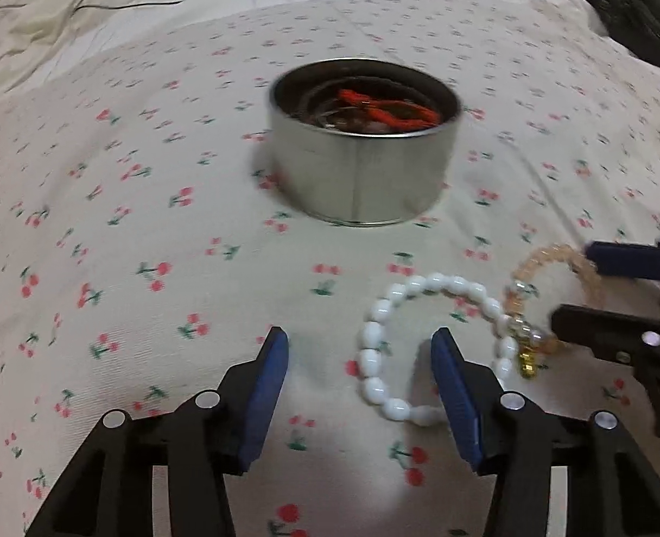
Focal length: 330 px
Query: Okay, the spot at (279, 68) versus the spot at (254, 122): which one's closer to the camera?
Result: the spot at (254, 122)
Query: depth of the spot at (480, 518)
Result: roughly 3.3 inches
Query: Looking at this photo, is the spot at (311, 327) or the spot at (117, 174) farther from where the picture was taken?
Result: the spot at (117, 174)
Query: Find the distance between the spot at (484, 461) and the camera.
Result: roughly 2.4 inches
